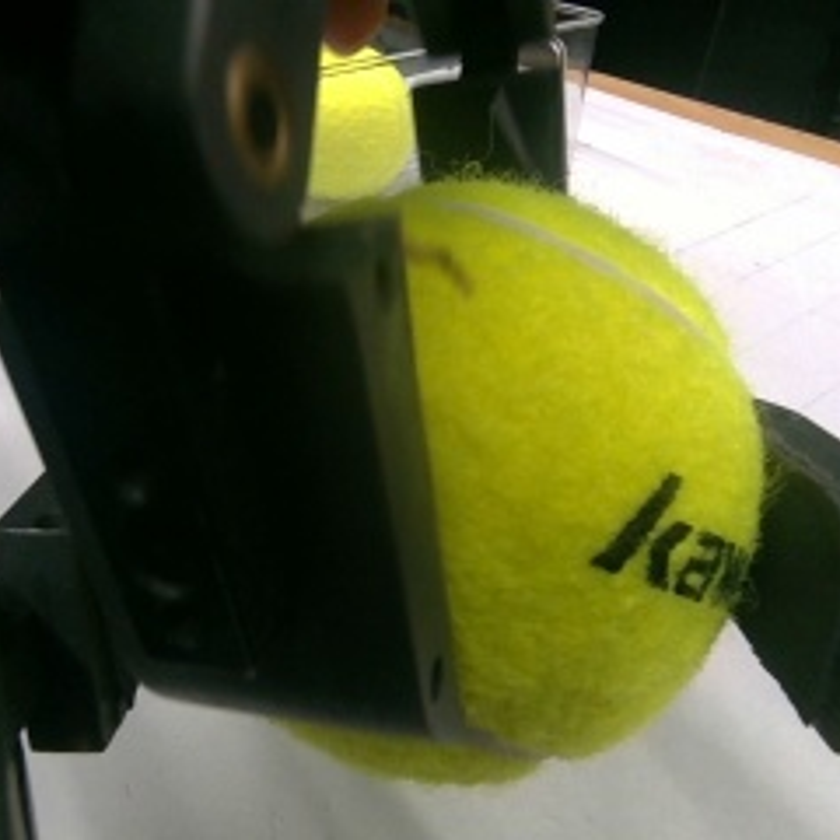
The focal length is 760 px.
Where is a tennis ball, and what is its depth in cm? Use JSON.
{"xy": [596, 439], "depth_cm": 5.2}
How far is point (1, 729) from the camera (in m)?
0.05
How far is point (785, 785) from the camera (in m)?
0.14
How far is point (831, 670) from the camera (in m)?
0.07
